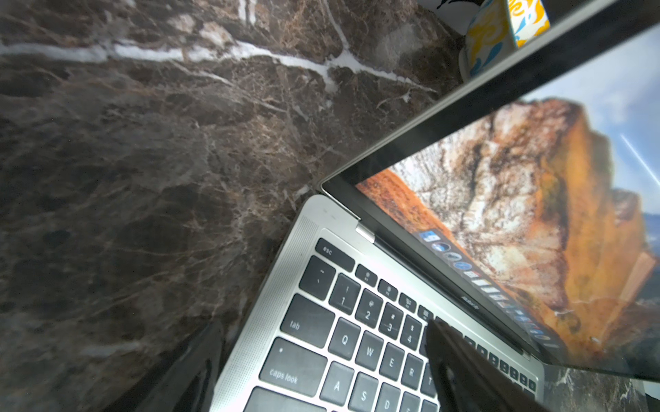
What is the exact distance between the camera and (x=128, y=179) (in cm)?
8.8

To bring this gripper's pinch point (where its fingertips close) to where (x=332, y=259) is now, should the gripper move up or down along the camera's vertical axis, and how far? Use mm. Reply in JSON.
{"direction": "up", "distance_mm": 20}

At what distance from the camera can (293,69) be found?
0.436 feet

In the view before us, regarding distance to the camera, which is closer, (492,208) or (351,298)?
(492,208)

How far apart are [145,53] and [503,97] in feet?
0.435

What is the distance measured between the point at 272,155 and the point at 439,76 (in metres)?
0.188

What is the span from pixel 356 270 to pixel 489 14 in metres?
0.237

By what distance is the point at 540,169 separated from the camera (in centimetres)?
8.0

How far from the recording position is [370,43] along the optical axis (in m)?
0.171

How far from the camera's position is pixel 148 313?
0.086 meters

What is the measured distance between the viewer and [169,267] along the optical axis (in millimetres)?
91

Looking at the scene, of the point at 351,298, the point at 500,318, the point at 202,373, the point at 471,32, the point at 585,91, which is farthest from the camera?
the point at 471,32

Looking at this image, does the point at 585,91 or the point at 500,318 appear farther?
the point at 500,318

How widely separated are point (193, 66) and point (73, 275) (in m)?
0.089

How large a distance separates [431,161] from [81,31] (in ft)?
0.461

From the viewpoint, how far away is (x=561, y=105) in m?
0.064

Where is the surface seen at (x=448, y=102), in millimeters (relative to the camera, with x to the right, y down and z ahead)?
(39, -29, 73)

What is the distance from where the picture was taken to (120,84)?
3.55 inches

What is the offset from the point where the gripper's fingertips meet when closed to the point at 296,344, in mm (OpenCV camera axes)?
(-13, 14, 15)

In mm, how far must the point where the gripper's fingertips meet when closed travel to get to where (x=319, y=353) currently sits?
30

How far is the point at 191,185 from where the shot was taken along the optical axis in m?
0.099

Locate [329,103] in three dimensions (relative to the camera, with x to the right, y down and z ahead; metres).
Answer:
(0.003, -0.056, 0.144)

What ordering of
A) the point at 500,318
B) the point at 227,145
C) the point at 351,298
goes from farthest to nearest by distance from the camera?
the point at 500,318, the point at 351,298, the point at 227,145

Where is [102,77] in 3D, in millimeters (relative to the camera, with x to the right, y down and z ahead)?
(-84, -44, 88)

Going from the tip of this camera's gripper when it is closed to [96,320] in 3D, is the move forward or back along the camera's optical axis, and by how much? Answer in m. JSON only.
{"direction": "back", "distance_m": 0.017}

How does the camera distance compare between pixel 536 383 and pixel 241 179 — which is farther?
pixel 536 383

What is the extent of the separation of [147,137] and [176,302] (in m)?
0.063
